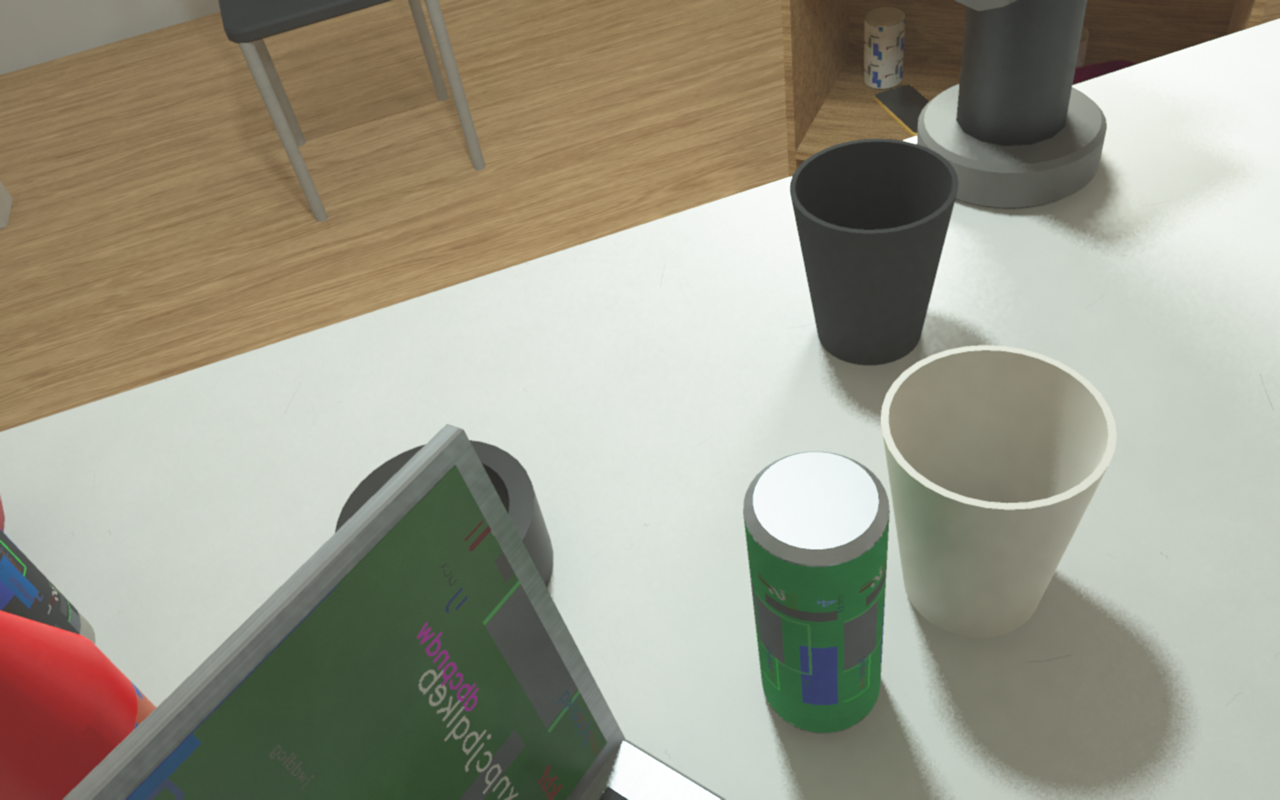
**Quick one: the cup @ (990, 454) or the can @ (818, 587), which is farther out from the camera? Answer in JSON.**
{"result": "cup"}

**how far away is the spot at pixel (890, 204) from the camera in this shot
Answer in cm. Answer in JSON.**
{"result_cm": 60}

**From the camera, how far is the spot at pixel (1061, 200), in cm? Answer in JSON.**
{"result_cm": 69}

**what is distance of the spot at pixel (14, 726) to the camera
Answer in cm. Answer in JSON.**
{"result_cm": 33}

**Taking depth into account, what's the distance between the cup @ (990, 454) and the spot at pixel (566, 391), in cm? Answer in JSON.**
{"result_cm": 26}

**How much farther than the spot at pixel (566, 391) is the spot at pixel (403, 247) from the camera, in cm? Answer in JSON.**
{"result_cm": 159}

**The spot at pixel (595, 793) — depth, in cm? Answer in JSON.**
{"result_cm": 43}

